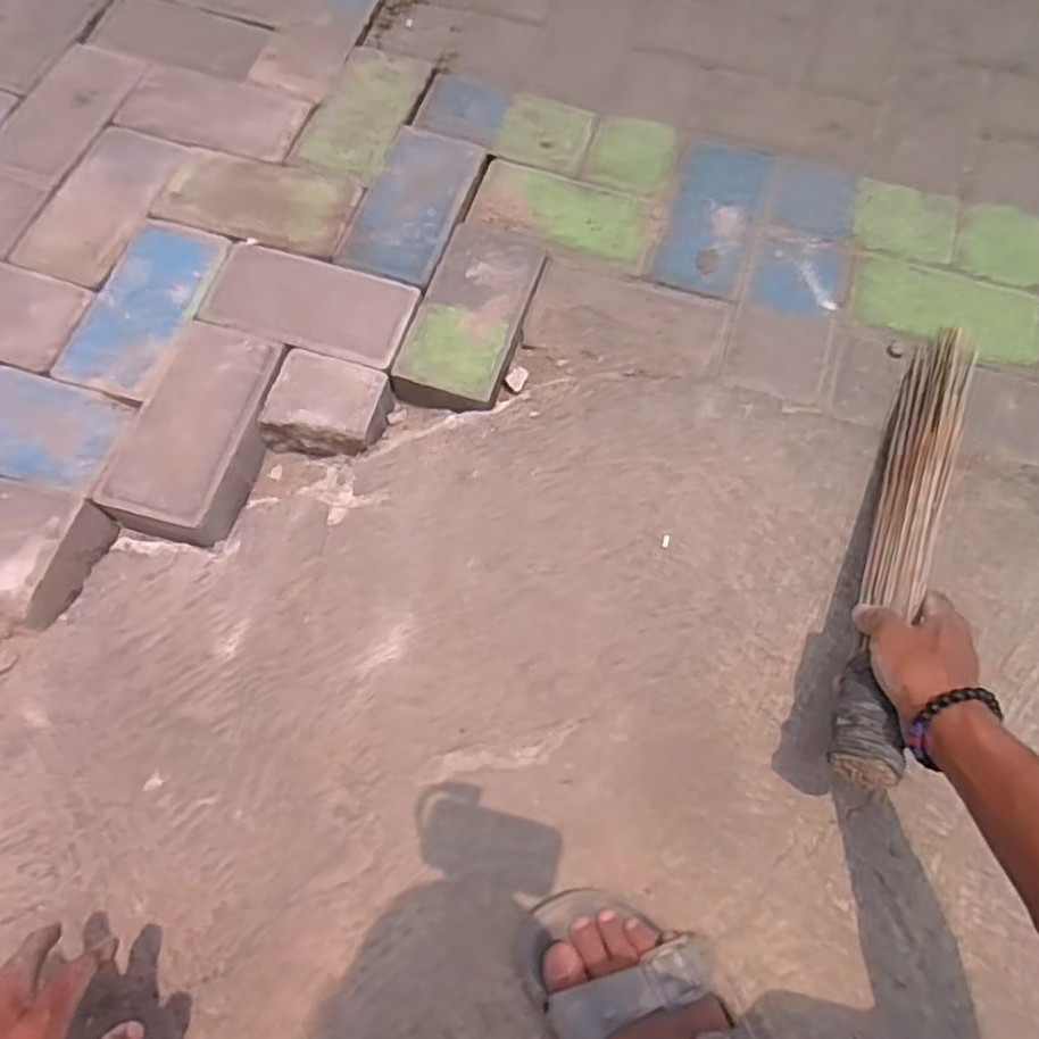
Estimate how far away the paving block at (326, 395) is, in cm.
70.3
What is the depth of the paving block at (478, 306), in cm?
74.6
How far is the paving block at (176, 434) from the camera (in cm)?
68.0
